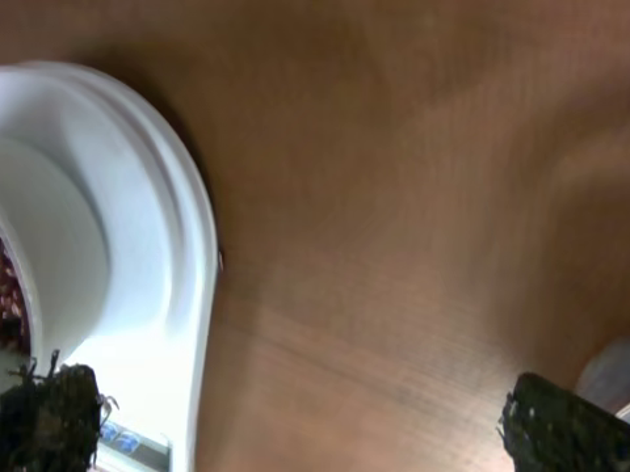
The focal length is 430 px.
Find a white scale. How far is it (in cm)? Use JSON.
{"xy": [47, 104], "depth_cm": 16.6}
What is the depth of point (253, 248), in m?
0.198
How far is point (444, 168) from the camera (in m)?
0.164
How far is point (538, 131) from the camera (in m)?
0.152
